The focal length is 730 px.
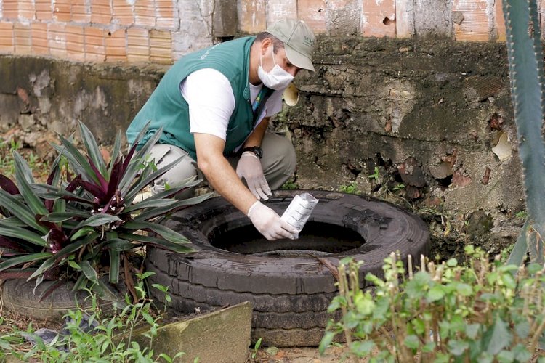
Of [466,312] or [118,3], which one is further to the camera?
[118,3]

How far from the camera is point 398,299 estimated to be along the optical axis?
209cm

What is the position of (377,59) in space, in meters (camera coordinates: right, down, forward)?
(0.58, -0.67, 4.02)

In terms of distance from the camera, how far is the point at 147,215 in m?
3.38

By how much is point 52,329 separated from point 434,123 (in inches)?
85.0

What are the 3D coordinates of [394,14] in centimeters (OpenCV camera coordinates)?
(66, -90, 394)

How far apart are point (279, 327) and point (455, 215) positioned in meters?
1.41

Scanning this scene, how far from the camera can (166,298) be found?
300 cm

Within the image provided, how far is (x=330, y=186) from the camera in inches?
177

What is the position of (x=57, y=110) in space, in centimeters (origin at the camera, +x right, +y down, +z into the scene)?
(-169, -56, 574)

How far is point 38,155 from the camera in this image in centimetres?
592

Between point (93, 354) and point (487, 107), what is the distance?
223 centimetres

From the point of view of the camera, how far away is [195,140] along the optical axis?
3.40m

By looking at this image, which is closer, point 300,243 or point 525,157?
point 525,157

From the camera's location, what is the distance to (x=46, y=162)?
5797 mm

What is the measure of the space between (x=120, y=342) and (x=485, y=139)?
2.07 metres

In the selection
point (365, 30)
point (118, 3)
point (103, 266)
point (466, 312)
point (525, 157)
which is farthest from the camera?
point (118, 3)

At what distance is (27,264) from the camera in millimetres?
3268

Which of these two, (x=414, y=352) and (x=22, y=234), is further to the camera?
(x=22, y=234)

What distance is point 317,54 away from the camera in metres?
4.25

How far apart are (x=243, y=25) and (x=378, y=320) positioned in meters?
2.96

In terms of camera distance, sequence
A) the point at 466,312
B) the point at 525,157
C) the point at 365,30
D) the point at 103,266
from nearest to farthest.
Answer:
the point at 466,312 < the point at 525,157 < the point at 103,266 < the point at 365,30

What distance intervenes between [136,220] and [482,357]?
186cm
